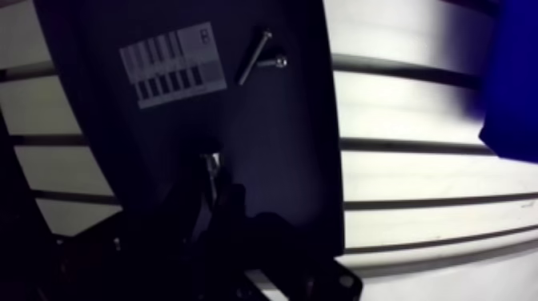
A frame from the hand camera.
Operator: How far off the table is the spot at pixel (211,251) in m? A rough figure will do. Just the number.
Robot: 0.08
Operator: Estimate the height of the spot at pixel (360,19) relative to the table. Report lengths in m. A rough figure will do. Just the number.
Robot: 0.00
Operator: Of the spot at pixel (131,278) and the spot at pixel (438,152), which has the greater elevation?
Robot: spot at pixel (131,278)
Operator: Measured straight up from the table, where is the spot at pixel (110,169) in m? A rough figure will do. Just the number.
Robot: 0.02
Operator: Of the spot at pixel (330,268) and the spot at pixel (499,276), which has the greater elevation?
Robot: spot at pixel (330,268)
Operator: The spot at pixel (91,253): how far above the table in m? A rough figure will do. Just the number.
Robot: 0.08
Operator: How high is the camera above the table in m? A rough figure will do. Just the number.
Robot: 0.15
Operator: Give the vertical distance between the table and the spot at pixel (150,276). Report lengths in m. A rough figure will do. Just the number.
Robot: 0.10
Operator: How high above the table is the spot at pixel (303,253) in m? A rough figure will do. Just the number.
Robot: 0.08
